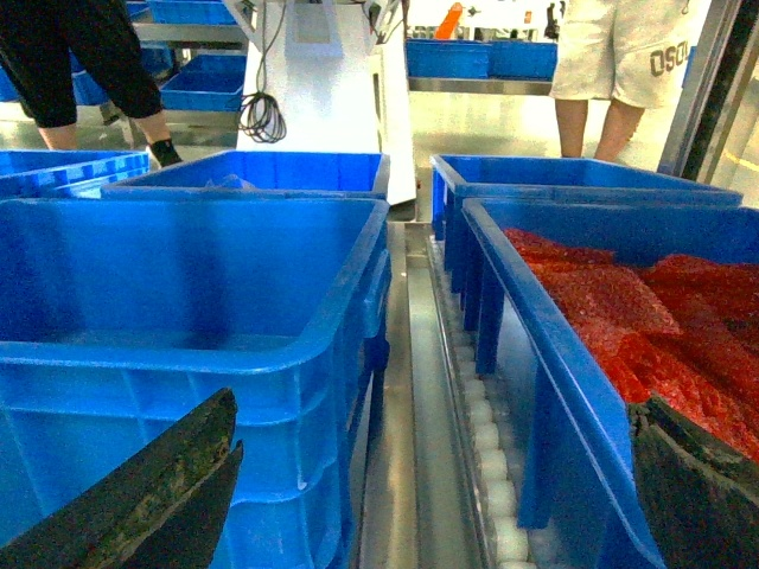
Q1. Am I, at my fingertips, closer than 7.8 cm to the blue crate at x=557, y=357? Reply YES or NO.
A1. NO

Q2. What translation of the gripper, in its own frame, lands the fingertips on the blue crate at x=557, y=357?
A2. right: 6.9 cm / down: 6.8 cm / forward: 10.3 cm

